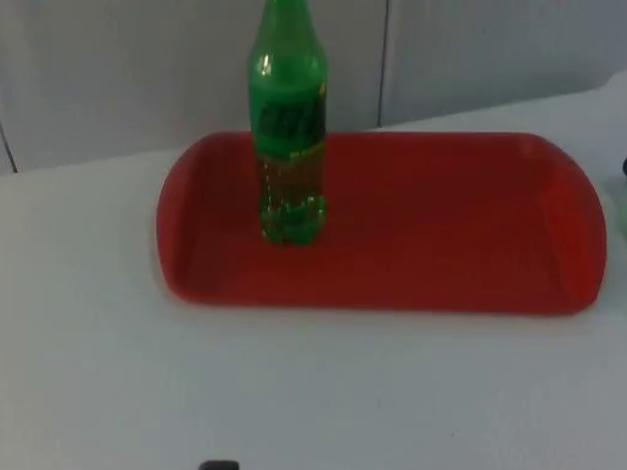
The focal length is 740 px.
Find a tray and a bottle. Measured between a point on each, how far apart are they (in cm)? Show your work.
Tray: at (447, 222), depth ≈ 67.7 cm
Bottle: at (287, 61), depth ≈ 54.7 cm
Difference across the image ≈ 18.1 cm
Depth difference = 67.7 - 54.7 = 13.0 cm
Distance = sqrt(difference across the image^2 + depth difference^2) = sqrt(18.1^2 + 13.0^2) = 22.3 cm
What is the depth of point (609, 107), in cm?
81.7
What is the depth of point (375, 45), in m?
0.772
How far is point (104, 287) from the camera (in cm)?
63.9
